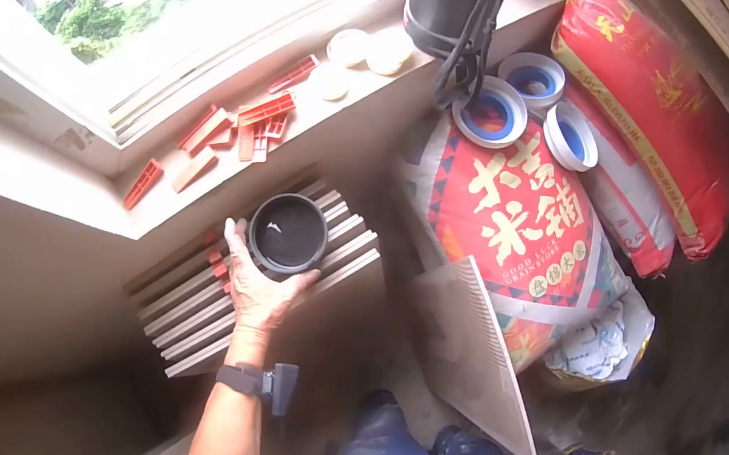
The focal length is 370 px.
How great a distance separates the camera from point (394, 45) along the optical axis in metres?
0.474

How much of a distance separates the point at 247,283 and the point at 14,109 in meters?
0.353

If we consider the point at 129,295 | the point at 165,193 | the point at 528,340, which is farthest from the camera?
the point at 528,340

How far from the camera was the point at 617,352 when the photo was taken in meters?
0.713

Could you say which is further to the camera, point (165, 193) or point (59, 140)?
point (165, 193)

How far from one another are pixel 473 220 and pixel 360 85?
0.279 m

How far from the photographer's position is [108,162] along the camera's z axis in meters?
0.397

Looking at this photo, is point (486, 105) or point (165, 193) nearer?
point (165, 193)

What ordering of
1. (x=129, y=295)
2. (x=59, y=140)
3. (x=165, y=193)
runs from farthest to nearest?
(x=129, y=295) → (x=165, y=193) → (x=59, y=140)

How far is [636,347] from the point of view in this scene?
690 millimetres

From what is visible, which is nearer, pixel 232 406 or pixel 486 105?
pixel 232 406

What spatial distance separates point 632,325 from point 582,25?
685 millimetres

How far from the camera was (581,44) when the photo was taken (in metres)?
0.498

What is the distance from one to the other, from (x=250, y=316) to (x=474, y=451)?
0.654m

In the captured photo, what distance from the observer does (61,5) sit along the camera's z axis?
19.285ft

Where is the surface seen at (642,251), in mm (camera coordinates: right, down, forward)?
(587, 54, 621)

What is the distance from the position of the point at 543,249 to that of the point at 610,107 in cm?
27.8

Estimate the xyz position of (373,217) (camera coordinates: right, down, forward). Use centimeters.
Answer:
(2.3, -2.4, 90.7)

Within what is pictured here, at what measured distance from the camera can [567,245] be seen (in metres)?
0.587

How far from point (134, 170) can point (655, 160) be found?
0.824 metres

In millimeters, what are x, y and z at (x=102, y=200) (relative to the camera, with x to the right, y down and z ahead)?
(-327, -33, 385)

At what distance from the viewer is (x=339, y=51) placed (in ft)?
1.535

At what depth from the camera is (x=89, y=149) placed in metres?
0.357
